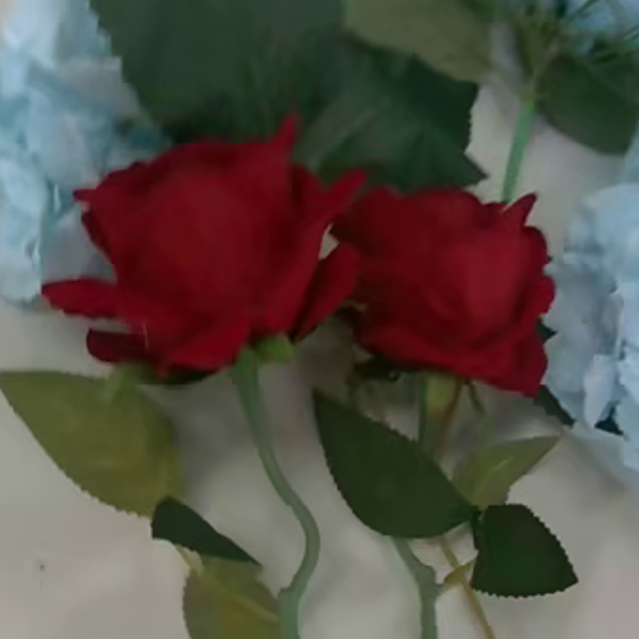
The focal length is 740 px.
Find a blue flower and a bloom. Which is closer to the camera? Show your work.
Blue flower: pixel (630, 319), depth ≈ 25.5 cm
Bloom: pixel (430, 278), depth ≈ 22.8 cm
Compare the depths: 22.8 < 25.5
Closer to the camera: bloom
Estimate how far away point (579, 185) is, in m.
0.338
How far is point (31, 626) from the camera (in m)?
0.240
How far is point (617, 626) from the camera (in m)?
0.305
